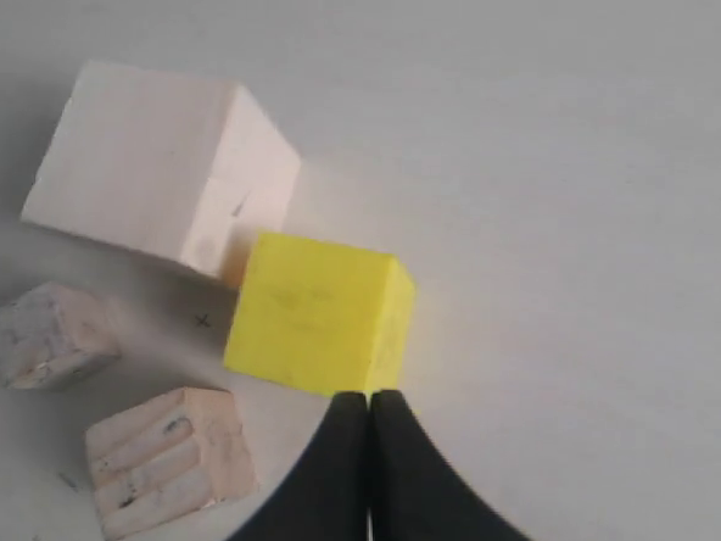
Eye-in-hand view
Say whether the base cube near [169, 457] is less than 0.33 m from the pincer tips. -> Yes
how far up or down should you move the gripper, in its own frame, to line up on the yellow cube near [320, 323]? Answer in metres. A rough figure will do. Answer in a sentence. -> The up/down move of the end effector in its own frame that lines it up with the yellow cube near [320, 323] is 0.03 m down.
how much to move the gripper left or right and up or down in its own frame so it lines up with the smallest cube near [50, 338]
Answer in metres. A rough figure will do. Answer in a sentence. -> The sideways and vertical offset from the gripper's axis to the smallest cube near [50, 338] is 0.14 m left and 0.05 m down.
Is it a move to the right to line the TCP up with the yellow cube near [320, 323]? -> No
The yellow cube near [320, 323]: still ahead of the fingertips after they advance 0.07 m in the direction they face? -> Yes
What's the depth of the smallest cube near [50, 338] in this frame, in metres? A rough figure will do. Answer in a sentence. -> The z-distance from the camera to the smallest cube near [50, 338] is 0.28 m.
